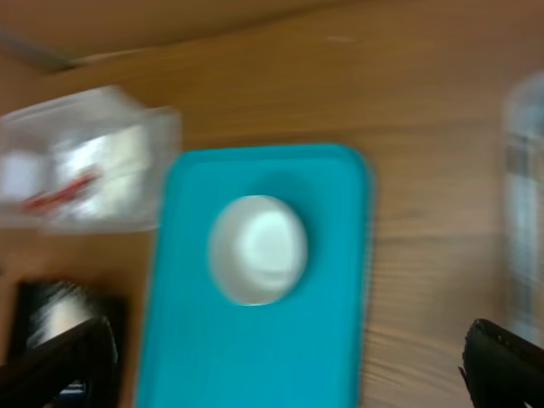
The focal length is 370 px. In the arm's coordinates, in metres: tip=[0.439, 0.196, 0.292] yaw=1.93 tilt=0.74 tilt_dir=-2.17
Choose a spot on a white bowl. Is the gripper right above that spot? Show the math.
White bowl: at (257, 247)
Going straight down, the gripper lands at: (433, 282)
Gap right in the picture ≈ -0.201 m
Gap up in the picture ≈ 0.037 m
Picture right, in the arm's axes = (cos(yaw), sin(yaw)) = (cos(1.93), sin(1.93)) = (-0.352, 0.936)
Picture up, in the arm's axes = (-sin(yaw), cos(yaw)) = (-0.936, -0.352)
Move = gap right × picture right + gap up × picture up = -0.201 × (-0.352, 0.936) + 0.037 × (-0.936, -0.352) = (0.036, -0.201) m
Goal = tip + move = (0.439, 0.196) + (0.036, -0.201) = (0.475, -0.005) m
Distance to move = √(0.036² + (-0.201)²) = 0.204 m
Lined up (within 0.02 m)? 0.204 ≥ 0.02, so no
